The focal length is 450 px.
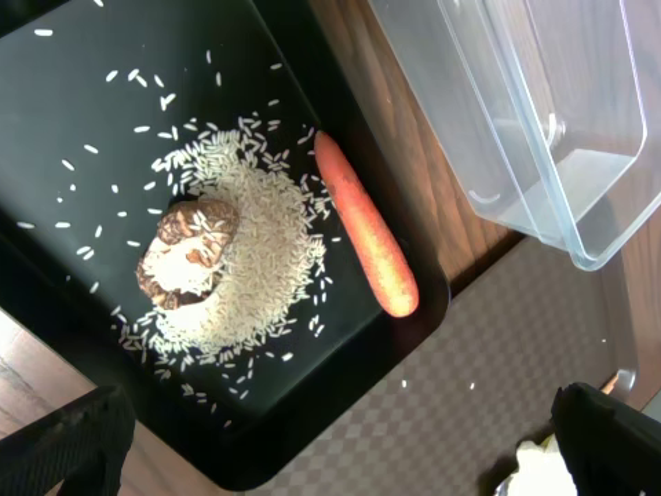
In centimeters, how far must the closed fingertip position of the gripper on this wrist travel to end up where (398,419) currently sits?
29.9

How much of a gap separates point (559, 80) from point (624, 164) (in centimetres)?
7.9

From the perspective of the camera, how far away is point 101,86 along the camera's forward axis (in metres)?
0.217

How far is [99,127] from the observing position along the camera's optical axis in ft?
0.727

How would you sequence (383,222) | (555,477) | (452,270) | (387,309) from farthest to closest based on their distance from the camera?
(555,477), (452,270), (387,309), (383,222)

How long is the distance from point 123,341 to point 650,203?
1.120 ft

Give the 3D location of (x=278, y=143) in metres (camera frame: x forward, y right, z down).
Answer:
(0.262, -0.030, -0.061)

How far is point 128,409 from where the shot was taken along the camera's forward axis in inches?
3.77

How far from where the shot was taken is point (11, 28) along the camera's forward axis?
0.645 feet

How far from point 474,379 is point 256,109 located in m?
0.300

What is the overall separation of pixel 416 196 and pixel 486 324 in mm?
146

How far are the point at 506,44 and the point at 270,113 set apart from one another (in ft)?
0.420

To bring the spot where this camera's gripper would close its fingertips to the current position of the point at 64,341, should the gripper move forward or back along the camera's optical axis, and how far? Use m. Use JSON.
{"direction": "forward", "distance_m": 0.122}

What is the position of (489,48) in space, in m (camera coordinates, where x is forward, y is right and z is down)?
(0.205, 0.074, -0.093)

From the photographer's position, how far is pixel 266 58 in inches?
9.71

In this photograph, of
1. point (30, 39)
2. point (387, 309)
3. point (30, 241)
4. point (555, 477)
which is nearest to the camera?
point (30, 39)

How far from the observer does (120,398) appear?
0.092 m

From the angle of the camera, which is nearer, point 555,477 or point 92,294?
point 92,294

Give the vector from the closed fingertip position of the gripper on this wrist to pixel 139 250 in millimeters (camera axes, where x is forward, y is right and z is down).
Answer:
(150, -105, -33)

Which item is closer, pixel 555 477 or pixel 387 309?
pixel 387 309

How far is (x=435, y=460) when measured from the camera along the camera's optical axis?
15.93 inches

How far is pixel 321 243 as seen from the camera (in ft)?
0.957

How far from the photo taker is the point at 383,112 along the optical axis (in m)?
0.289

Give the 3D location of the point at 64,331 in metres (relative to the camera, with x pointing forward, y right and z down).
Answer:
(0.222, -0.130, 0.041)

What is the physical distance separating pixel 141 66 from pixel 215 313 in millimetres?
139

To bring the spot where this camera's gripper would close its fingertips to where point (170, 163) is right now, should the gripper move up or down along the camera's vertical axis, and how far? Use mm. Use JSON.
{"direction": "up", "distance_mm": 79}

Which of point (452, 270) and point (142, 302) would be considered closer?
point (142, 302)
